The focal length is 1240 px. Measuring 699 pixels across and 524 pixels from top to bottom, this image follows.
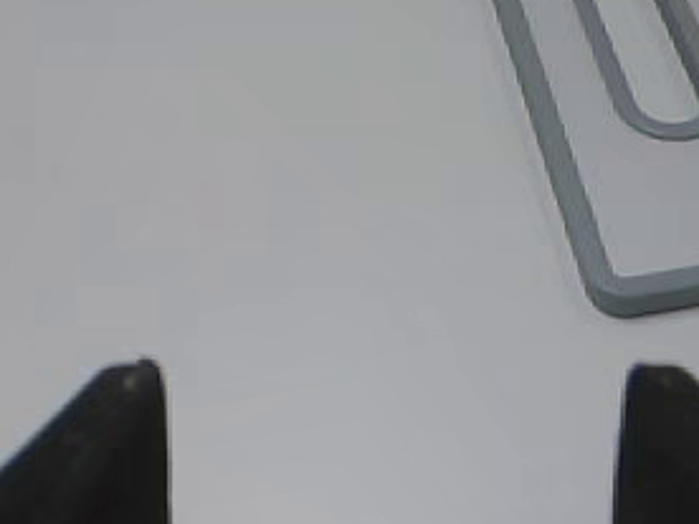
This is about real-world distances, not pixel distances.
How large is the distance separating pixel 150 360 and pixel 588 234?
0.144m

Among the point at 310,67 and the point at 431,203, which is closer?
the point at 431,203

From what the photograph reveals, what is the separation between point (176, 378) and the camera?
0.391 metres

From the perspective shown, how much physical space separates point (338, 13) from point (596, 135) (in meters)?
0.115

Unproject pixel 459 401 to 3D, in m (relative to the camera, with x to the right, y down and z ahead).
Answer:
(0.033, 0.041, 0.378)

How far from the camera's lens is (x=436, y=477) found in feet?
1.200

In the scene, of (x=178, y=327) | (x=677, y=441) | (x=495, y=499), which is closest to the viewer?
(x=677, y=441)

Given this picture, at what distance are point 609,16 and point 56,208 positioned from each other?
0.213 metres

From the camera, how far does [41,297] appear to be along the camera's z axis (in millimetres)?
412

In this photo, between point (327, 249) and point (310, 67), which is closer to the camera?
point (327, 249)

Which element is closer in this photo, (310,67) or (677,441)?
(677,441)

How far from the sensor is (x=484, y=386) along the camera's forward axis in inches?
14.97

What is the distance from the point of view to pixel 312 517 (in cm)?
36.2

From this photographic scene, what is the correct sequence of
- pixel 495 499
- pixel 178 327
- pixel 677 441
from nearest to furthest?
pixel 677 441
pixel 495 499
pixel 178 327

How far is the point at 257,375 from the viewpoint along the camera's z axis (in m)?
0.389

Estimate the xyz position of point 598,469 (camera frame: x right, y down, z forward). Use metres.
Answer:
(0.071, 0.059, 0.363)

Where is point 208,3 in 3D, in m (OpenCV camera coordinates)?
(-0.055, -0.101, 0.481)

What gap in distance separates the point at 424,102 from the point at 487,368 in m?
0.109

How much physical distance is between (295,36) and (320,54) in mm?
14

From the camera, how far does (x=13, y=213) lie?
1.416ft

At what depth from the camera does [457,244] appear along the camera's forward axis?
1.342 ft

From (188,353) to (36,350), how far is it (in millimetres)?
49

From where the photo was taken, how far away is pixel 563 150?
0.417 metres
